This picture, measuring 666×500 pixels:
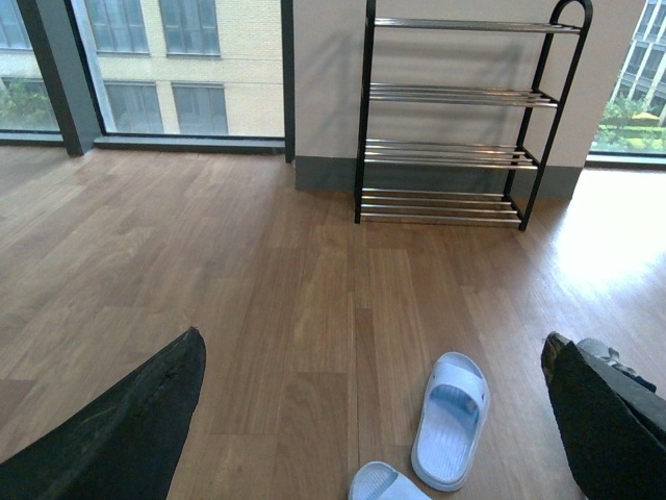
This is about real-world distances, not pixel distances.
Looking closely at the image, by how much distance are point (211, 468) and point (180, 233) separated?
2.288ft

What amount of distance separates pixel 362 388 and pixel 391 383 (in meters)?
0.05

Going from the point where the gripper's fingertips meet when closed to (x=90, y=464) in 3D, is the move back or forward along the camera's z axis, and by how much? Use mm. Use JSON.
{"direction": "back", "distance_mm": 41}

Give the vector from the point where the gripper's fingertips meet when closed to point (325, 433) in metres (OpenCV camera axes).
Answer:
(-0.020, 0.252, 0.536)

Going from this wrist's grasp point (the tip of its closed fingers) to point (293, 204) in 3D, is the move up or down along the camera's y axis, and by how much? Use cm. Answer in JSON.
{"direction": "up", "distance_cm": 18.0}

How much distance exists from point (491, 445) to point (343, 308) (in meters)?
0.37

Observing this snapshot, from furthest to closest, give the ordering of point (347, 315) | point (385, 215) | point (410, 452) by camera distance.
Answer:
point (385, 215) → point (347, 315) → point (410, 452)

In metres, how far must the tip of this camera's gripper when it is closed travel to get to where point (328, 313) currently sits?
0.76

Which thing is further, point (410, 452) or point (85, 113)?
point (85, 113)

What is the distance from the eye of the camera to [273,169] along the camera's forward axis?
1558mm

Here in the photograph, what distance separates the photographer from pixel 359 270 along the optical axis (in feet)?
3.25

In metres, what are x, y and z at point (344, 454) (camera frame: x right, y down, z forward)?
(0.019, 0.293, 0.611)

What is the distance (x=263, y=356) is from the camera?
29.96 inches

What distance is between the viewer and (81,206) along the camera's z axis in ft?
4.16

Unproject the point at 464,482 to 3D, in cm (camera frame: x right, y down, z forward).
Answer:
(18.6, 32.0, 58.1)

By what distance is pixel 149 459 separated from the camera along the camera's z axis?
0.251 ft

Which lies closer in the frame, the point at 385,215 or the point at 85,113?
the point at 385,215

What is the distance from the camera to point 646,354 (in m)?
0.77

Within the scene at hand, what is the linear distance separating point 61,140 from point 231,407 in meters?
1.61

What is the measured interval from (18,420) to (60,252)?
1.738 feet

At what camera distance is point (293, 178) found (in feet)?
4.88

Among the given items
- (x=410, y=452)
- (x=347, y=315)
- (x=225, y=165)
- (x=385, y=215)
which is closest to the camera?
(x=410, y=452)

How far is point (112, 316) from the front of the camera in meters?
0.84

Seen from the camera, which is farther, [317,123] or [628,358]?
[317,123]

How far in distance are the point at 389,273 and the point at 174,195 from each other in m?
0.78

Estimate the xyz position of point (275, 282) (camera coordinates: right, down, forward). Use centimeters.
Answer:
(-13.0, 6.1, 94.5)

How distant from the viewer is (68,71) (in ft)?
5.16
